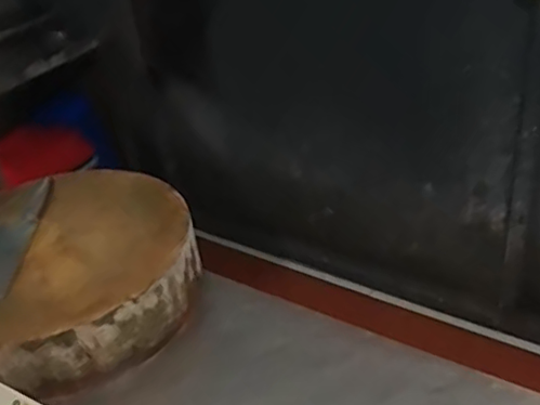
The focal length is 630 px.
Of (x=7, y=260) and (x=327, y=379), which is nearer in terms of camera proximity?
(x=327, y=379)

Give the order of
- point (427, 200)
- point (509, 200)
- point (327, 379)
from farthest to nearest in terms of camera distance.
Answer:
point (427, 200), point (509, 200), point (327, 379)

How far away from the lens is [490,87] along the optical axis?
5.197ft

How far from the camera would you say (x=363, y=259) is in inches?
86.57

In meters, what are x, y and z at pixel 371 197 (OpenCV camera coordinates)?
(0.335, -0.016, 2.054)

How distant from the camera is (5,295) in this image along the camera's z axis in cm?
87.2

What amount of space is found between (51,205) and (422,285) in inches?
54.60

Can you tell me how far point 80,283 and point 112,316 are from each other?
110 millimetres

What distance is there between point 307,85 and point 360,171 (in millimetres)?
330

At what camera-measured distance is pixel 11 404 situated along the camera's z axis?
0.784 meters

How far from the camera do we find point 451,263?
1990 millimetres

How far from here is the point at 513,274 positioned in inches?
72.68

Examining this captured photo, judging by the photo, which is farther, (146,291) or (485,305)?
(485,305)

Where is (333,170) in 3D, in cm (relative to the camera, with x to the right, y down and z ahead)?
(21.2, -10.6, 207.4)

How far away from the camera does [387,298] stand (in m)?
2.246

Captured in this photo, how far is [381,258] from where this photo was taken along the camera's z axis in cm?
215.4

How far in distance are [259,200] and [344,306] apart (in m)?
0.491

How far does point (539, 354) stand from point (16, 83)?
188.6 cm

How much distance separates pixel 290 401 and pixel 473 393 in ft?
0.745

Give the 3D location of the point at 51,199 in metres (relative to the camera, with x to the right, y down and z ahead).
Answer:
(-0.375, -0.004, 1.086)

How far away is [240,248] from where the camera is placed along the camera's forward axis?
2.232 metres

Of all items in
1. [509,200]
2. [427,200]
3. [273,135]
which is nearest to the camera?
[509,200]

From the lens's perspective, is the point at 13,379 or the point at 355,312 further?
the point at 355,312
